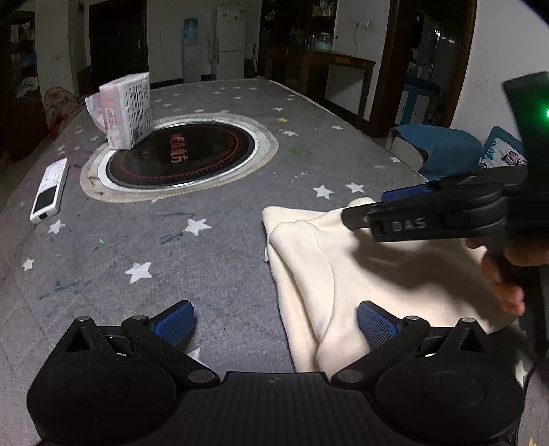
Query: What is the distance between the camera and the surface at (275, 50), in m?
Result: Close to 1.950 m.
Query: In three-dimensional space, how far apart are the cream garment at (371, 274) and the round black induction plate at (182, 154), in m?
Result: Best guess: 0.306 m.
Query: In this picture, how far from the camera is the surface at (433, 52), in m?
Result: 2.314 m, roughly.
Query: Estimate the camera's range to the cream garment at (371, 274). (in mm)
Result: The depth is 175 mm.
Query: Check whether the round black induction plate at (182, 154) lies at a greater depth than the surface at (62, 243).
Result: yes
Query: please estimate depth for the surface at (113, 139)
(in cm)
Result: The camera is 34.5 cm from the surface at (113, 139).
